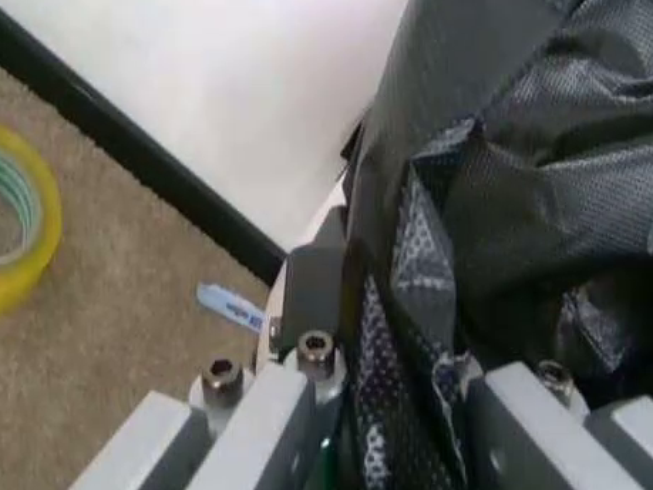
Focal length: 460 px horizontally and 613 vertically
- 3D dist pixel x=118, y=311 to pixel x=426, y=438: 43.6 centimetres
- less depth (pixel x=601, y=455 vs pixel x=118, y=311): Pixel x=601, y=455
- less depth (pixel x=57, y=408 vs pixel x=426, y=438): Pixel x=426, y=438
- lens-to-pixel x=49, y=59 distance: 43.7 centimetres
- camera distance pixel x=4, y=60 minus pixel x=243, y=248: -12.9 centimetres
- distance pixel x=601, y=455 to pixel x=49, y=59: 50.8 centimetres
